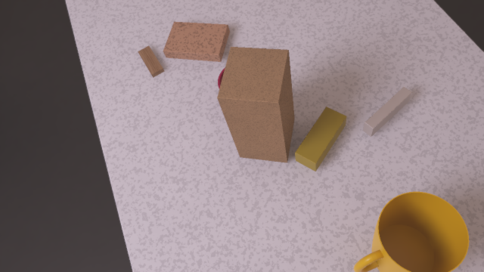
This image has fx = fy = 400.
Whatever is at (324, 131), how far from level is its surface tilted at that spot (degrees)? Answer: 0
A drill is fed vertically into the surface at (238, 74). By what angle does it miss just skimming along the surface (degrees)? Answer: 90
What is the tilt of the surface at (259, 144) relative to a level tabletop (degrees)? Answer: 90
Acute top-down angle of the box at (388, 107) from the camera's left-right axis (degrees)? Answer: 41
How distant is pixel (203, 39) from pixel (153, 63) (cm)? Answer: 10.5
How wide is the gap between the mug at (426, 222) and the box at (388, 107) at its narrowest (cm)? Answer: 13.9
